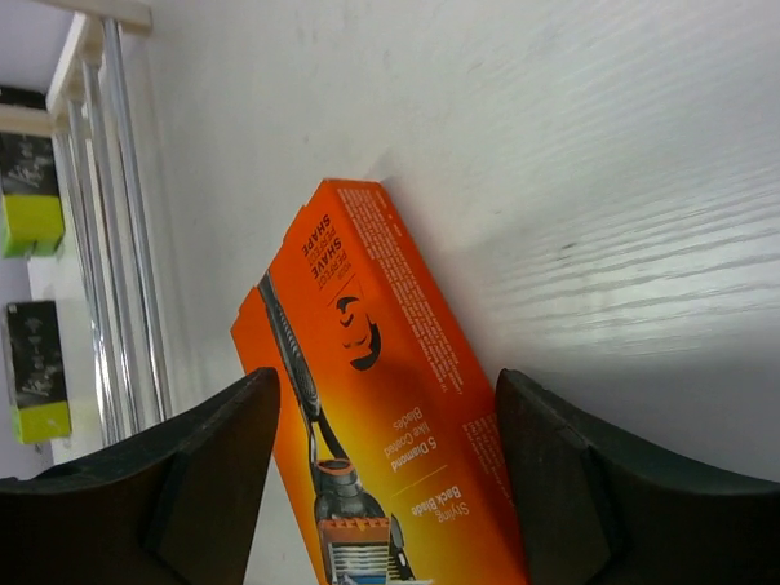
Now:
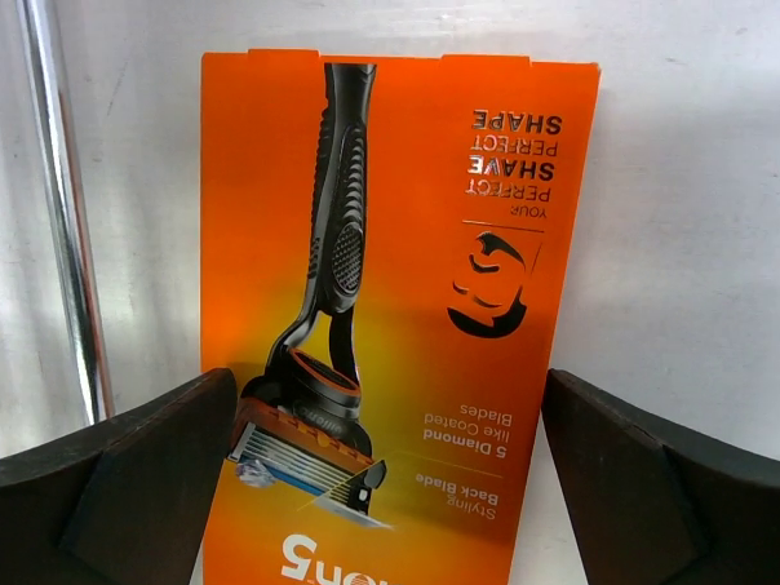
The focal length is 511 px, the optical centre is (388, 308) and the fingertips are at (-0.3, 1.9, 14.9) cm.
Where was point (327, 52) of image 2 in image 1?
[256, 282]
